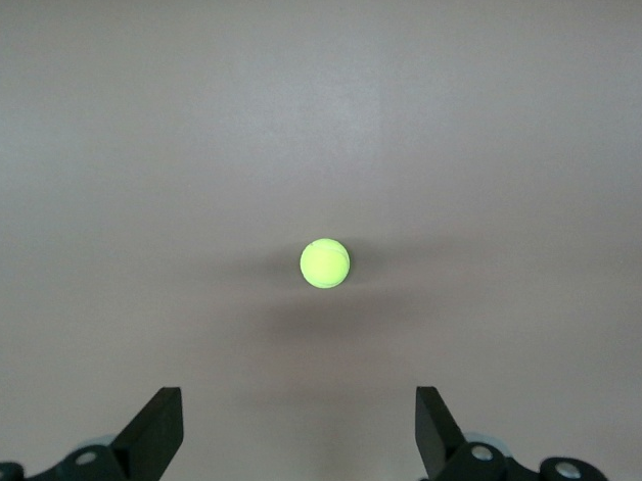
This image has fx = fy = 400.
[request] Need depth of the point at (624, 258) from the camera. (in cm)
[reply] 54.7 centimeters
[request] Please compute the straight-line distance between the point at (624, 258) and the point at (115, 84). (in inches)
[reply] 29.1 inches
